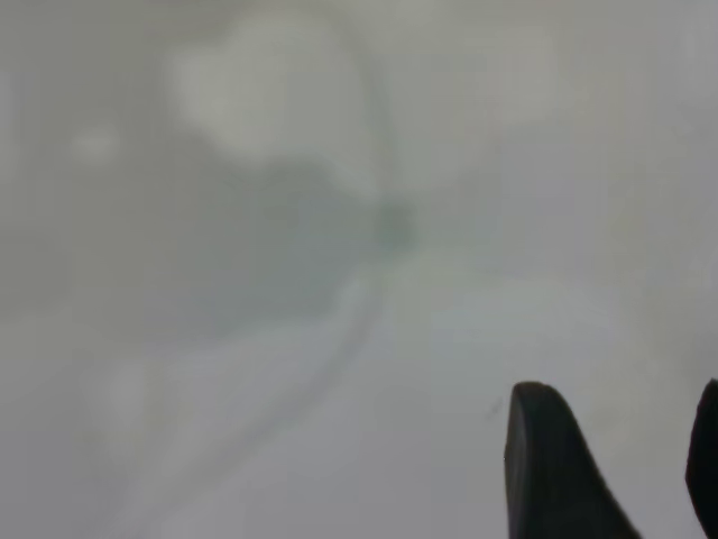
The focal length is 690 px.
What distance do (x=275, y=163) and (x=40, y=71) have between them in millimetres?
73

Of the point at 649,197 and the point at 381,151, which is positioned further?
the point at 649,197

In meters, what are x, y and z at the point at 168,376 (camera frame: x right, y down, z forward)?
(-0.070, 0.035, 0.243)

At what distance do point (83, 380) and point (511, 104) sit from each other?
0.584 feet

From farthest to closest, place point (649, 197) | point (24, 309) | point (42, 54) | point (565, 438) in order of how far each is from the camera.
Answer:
point (649, 197) → point (24, 309) → point (42, 54) → point (565, 438)

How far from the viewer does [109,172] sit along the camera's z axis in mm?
215

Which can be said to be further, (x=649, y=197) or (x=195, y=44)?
(x=649, y=197)

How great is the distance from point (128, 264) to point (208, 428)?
0.226 ft

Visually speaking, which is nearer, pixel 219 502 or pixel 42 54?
pixel 42 54

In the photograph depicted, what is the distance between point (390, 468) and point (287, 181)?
0.128 m

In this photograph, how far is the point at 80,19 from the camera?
0.200m

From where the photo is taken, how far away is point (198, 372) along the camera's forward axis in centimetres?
24.5

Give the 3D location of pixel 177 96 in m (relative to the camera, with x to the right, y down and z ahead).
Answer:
(-0.058, -0.056, 0.214)

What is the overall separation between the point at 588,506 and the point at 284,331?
17.2 centimetres

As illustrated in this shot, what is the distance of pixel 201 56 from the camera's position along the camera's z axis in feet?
0.699

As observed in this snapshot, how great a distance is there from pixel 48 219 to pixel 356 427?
135mm

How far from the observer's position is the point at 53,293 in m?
0.222

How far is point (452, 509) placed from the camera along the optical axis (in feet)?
0.988

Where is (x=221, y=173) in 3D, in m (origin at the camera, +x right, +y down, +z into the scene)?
(-0.048, -0.034, 0.226)

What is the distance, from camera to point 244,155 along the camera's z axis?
22.6cm

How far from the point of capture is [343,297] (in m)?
0.253

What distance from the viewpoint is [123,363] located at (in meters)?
0.236

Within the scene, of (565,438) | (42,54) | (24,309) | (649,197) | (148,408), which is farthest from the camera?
(649,197)
